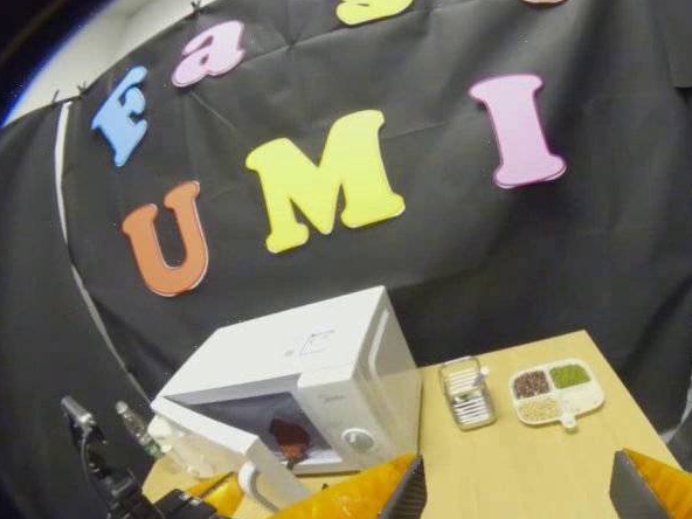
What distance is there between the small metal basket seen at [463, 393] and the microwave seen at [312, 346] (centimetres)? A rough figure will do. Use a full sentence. Going straight from the small metal basket seen at [463, 393] to the microwave seen at [312, 346] covers 28 centimeters.
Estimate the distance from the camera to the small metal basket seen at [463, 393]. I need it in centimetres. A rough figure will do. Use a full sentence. The scene depth at the small metal basket seen at [463, 393] is 59 centimeters.
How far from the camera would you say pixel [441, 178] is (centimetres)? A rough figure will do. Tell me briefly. The z-distance from the camera to pixel [441, 178] is 82 centimeters.
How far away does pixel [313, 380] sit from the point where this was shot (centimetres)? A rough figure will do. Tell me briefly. Along the camera's viewing axis, pixel [313, 380] is 46 centimeters out.
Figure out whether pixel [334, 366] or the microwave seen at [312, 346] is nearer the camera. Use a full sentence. The microwave seen at [312, 346] and pixel [334, 366] differ in depth, and the closer of them is pixel [334, 366].
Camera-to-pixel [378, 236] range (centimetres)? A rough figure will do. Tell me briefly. From the lens, pixel [378, 236] is about 90 centimeters away.
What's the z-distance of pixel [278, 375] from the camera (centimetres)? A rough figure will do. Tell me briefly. The range from the camera to pixel [278, 375] is 50 centimeters.
